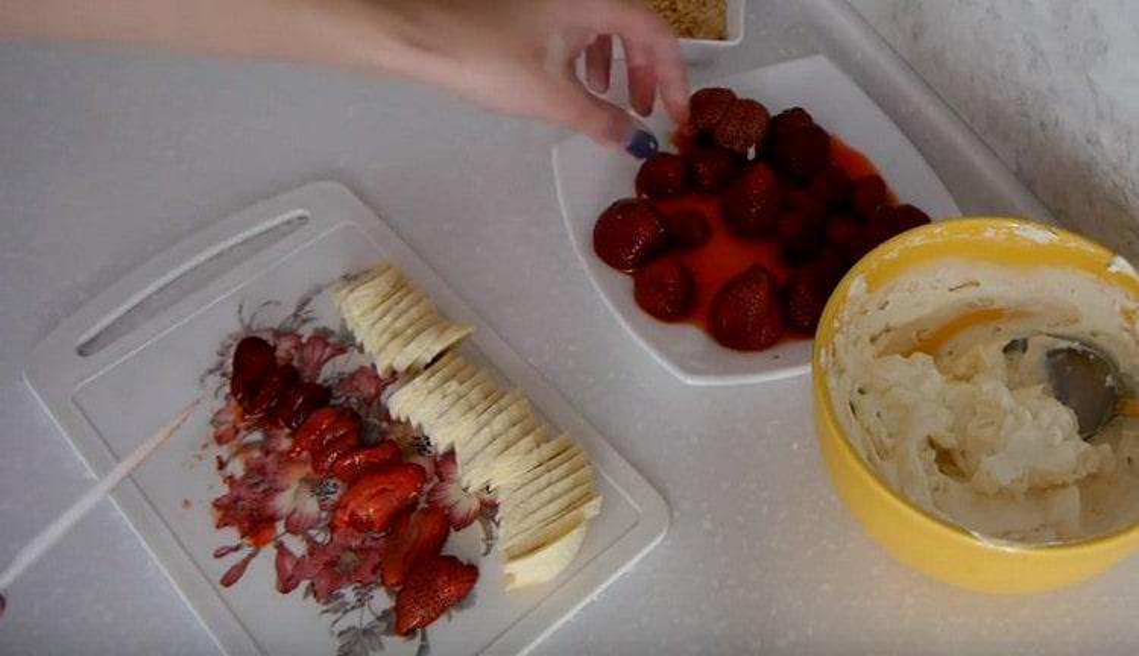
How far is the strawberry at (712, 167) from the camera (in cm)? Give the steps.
Endpoints: (688, 162), (744, 162)
Real span ≈ 4.4 cm
Span in pixels = 744 - 688 = 56 px
Focal length ≈ 1140 px
Depth = focal length * real span / span in pixels = 1140 * 4.4 / 56 = 89.6 cm
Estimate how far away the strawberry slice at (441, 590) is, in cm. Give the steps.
Endpoints: (393, 627), (477, 567)
Real span ≈ 6.6 cm
Span in pixels = sqrt((477 - 393)^2 + (627 - 567)^2) = 103 px
Depth = focal length * real span / span in pixels = 1140 * 6.6 / 103 = 73.0 cm
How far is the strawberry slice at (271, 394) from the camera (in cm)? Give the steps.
Endpoints: (244, 414), (294, 367)
Real span ≈ 5.1 cm
Span in pixels = sqrt((294 - 244)^2 + (414 - 367)^2) = 69 px
Depth = focal length * real span / span in pixels = 1140 * 5.1 / 69 = 84.3 cm
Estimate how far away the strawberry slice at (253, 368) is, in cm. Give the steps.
Endpoints: (243, 337), (243, 400)
Real span ≈ 4.7 cm
Span in pixels = 400 - 337 = 63 px
Depth = focal length * real span / span in pixels = 1140 * 4.7 / 63 = 85.0 cm
